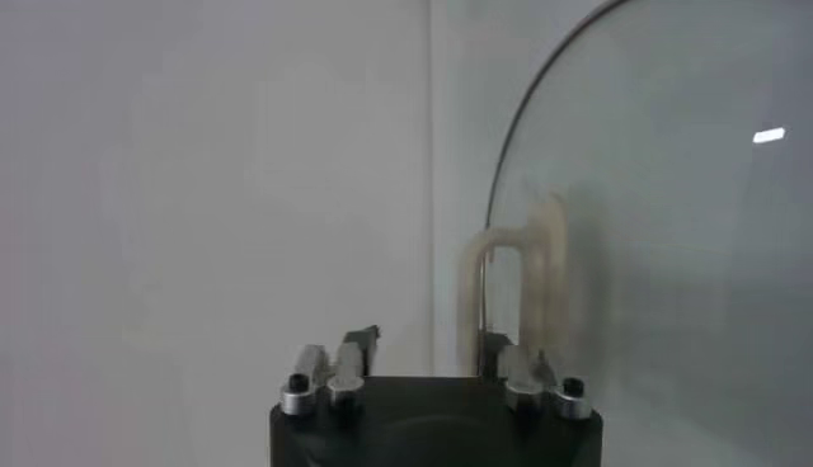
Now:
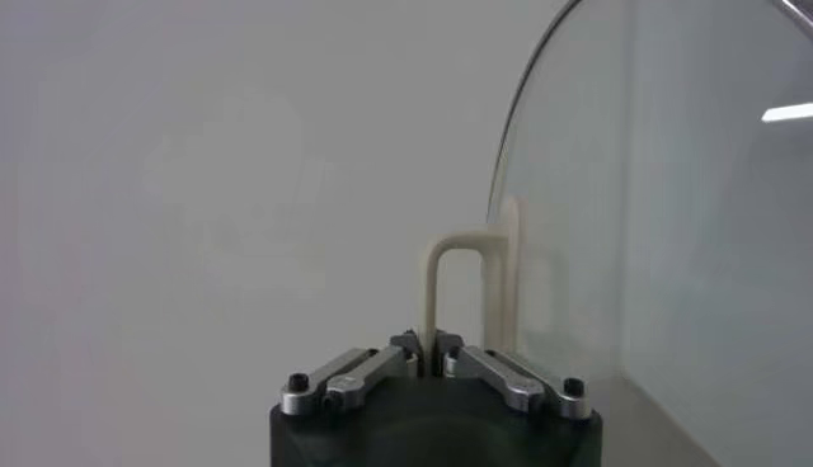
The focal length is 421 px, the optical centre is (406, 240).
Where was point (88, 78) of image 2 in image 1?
out of view
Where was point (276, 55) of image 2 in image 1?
[34, 50]
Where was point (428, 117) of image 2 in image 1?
[213, 131]
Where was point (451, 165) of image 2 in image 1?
[237, 183]
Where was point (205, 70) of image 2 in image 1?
out of view
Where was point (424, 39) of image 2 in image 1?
[212, 52]
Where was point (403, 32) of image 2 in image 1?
[188, 43]
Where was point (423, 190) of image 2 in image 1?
[204, 210]
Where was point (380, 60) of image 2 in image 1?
[161, 68]
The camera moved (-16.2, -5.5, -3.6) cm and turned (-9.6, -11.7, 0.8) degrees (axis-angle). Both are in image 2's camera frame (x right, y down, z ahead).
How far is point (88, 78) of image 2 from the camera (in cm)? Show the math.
Match in image 1: out of view, so can't triangulate
Depth: about 58.1 cm
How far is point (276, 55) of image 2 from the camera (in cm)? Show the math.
Match in image 1: (34, 50)
Lens distortion: small
Without the rotation = (34, 50) rotated by (9.6, 11.7, -0.8) degrees = (139, -2)
Parallax in x = 139 - 276 = -137 px
Pixels from centre = 139 - 406 = -267 px
Depth = (focal length * move right - pixels from centre * move ahead) / parallax = (421 * (-16.2) - (-267) * (-3.6)) / (-137) = (-6820.2 - 961.2) / (-137) = -7781.4 / (-137) = 56.8 cm
